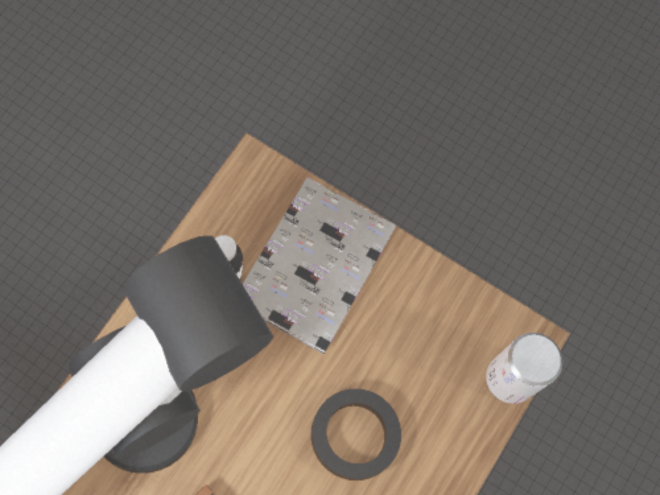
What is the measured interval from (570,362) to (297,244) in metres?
0.868

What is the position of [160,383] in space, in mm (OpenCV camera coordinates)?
(-164, 132, 1063)

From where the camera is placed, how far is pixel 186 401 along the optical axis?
119.0cm

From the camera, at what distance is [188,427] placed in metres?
1.366

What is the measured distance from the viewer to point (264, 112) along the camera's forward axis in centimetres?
225.0

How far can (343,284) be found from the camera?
1.465 meters

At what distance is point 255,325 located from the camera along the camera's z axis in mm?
1041

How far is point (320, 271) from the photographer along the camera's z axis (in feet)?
4.814

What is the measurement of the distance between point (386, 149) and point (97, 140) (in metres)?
0.584

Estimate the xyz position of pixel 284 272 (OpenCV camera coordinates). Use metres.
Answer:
(-0.060, 0.033, 1.462)

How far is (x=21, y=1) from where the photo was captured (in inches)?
89.59

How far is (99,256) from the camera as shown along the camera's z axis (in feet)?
6.952

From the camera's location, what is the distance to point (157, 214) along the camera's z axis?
2.158 metres

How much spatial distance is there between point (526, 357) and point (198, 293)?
486 mm

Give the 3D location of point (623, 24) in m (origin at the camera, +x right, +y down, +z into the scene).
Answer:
(0.624, -0.476, 2.398)
